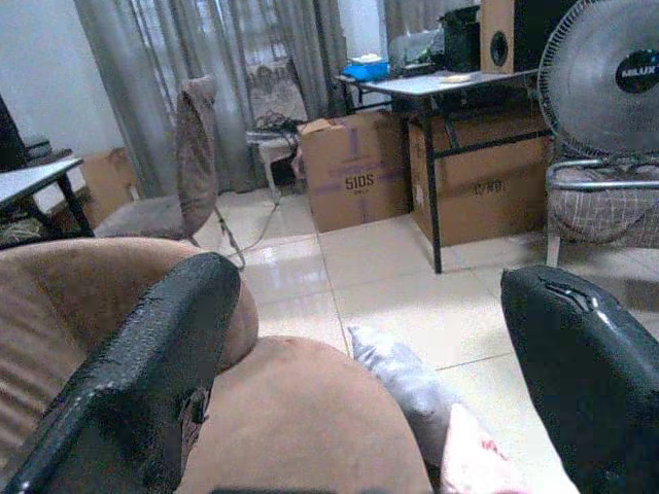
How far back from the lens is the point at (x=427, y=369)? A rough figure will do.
805 millimetres
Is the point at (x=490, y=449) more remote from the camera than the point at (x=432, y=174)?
no
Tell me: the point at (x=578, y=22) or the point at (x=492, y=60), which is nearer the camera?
the point at (x=578, y=22)
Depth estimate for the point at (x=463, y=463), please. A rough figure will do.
596 millimetres
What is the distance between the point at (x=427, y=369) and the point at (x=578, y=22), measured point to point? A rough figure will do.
942 millimetres
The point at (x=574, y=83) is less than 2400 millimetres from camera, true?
yes
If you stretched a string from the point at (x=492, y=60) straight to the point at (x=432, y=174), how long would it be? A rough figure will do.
448 millimetres
